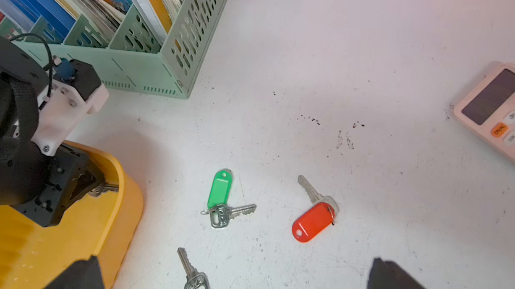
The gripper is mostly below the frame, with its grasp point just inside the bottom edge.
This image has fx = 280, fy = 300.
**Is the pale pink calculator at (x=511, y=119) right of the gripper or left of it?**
Right.

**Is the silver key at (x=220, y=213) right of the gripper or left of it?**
Left.

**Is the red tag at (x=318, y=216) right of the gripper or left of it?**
Right.

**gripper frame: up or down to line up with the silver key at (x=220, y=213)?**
Down.

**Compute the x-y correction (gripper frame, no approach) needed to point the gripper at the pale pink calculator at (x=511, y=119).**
10.7 in to the right, 1.6 in down.

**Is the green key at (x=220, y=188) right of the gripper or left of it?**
Left.

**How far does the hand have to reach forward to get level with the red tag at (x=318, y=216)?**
6.2 in.

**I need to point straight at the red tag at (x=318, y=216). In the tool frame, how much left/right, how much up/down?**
3.2 in to the right, 5.1 in down.

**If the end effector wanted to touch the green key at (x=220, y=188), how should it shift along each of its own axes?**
1.0 in to the left, 5.2 in down, 7.9 in forward.

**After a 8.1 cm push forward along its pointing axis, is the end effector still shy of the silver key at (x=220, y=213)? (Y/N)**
Y.

